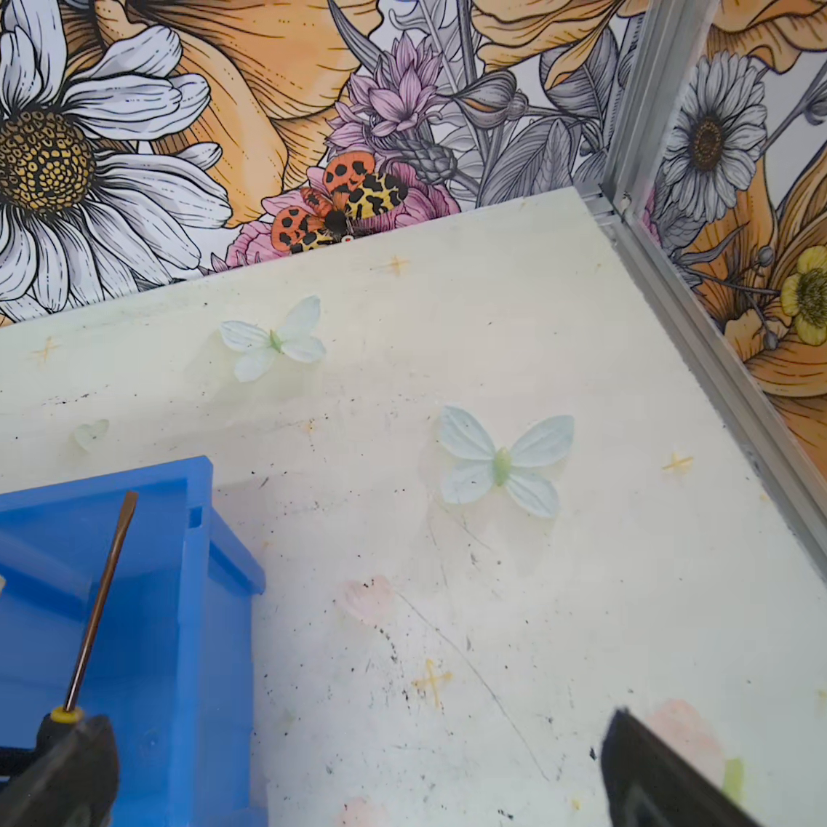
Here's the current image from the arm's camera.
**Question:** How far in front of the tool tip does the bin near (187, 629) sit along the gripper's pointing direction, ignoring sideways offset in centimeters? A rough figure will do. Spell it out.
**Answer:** eleven centimetres

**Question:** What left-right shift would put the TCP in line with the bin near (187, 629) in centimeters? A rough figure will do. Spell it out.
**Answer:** left by eight centimetres

